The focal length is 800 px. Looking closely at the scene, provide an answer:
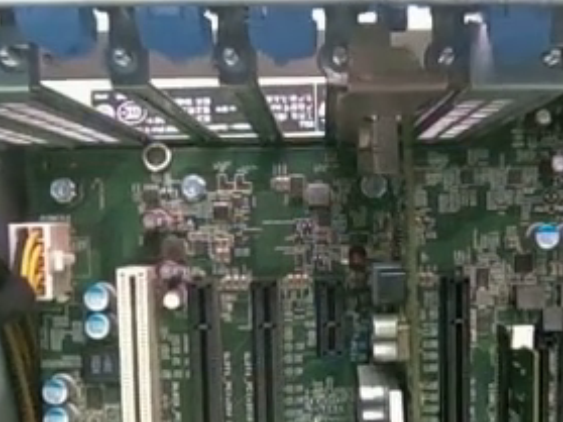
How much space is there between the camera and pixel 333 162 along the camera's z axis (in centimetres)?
26.2

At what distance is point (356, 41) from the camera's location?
6.02 inches

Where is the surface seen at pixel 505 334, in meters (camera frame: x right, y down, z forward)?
(0.074, 0.041, 0.254)

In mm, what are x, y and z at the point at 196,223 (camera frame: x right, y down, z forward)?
(-27, 4, 264)

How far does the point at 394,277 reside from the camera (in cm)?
19.9

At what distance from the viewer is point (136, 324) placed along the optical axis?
0.830 feet

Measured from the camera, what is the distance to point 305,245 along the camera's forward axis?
26.2cm

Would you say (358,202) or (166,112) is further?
(358,202)

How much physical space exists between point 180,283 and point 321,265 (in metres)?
0.046

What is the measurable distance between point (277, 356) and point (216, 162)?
0.217 ft

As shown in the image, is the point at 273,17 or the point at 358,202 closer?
the point at 273,17

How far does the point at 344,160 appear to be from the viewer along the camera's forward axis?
261mm

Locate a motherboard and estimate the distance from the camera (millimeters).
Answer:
[535,318], 256 millimeters

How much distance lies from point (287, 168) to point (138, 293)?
0.203 ft

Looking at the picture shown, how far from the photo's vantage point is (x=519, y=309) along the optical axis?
25.7 cm

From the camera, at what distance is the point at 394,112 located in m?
0.183

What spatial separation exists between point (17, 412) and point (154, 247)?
7.0cm

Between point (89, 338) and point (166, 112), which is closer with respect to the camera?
point (166, 112)
